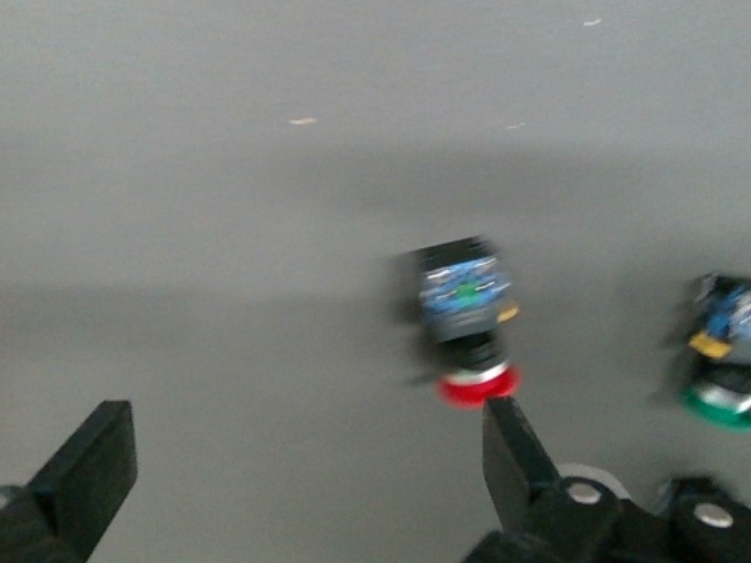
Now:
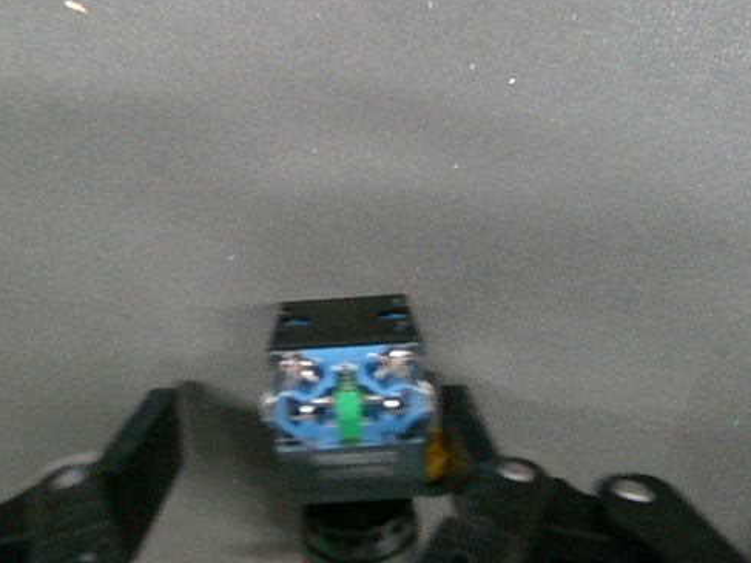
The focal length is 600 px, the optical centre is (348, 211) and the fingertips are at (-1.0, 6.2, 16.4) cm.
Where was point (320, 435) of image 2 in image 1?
[450, 307]
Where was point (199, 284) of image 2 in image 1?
[371, 248]
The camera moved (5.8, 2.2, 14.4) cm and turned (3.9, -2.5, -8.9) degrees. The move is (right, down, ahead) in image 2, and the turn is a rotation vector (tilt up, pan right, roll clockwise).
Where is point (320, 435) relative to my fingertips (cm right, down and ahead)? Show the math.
Same point in image 1: (450, 307)
Lens distortion: small
Corrected for the turn = (450, 307) rotated by (-3.9, 2.5, 8.9) degrees = (459, 367)
Disparity in x = 459 - 320 = 139 px
Pixels from centre = 459 - 348 = 111 px
Depth = (focal length * move right - pixels from centre * move ahead) / disparity = (600 * 5.8 - 111 * 14.4) / 139 = (3480 - 1598.4) / 139 = 1881.6 / 139 = 13.5 cm
Right of the camera = (x - centre x) * depth / focal length = (320 - 348) * 13.5 / 600 = -0.6 cm
Down from the camera = (y - centre y) * depth / focal length = (435 - 211) * 13.5 / 600 = 5.0 cm
From the fingertips = (right, down, depth) - fingertips = (-0.6, 5.0, 13.5) - (-1.0, 6.2, 16.4) = (0.4, -1.2, -2.9) cm
Is that point where the fingertips would close? maybe
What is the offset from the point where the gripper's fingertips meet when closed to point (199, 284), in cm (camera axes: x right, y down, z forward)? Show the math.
Same point in image 1: (371, 248)
Lens distortion: small
Corrected for the turn = (371, 248) rotated by (-3.9, 2.5, 8.9) degrees = (388, 294)
Disparity in x = 388 - 199 = 189 px
Pixels from centre = 388 - 348 = 40 px
Depth = (focal length * move right - pixels from centre * move ahead) / disparity = (600 * 5.8 - 40 * 14.4) / 189 = (3480 - 576) / 189 = 2904 / 189 = 15.4 cm
Right of the camera = (x - centre x) * depth / focal length = (199 - 348) * 15.4 / 600 = -3.8 cm
Down from the camera = (y - centre y) * depth / focal length = (284 - 211) * 15.4 / 600 = 1.9 cm
From the fingertips = (right, down, depth) - fingertips = (-3.8, 1.9, 15.4) - (-1.0, 6.2, 16.4) = (-2.8, -4.3, -1.0) cm
Is that point where the fingertips would close? no
